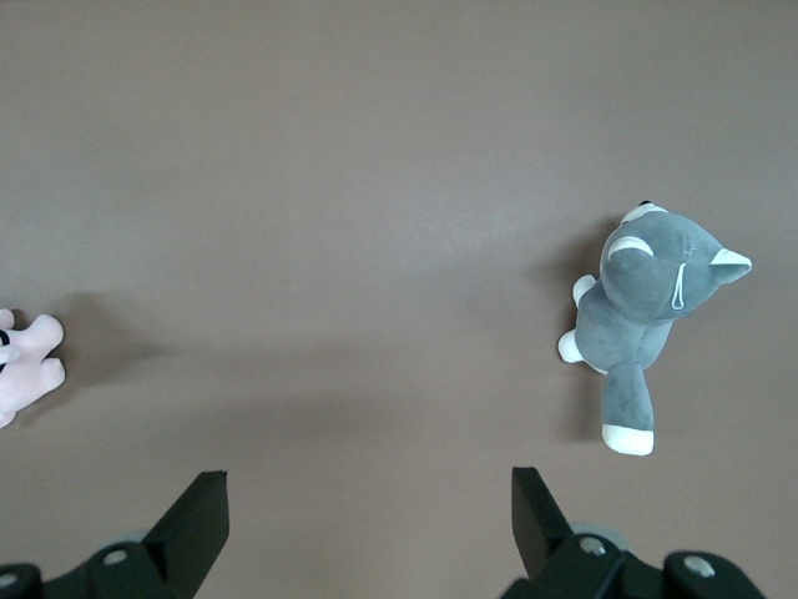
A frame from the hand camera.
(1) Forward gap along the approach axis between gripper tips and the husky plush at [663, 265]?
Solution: 31.0 cm.
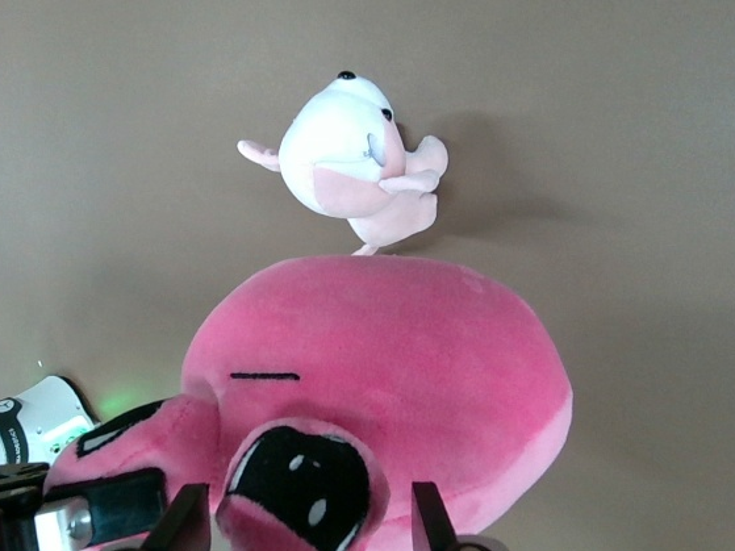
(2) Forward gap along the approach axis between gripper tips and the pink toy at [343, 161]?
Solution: 23.6 cm.
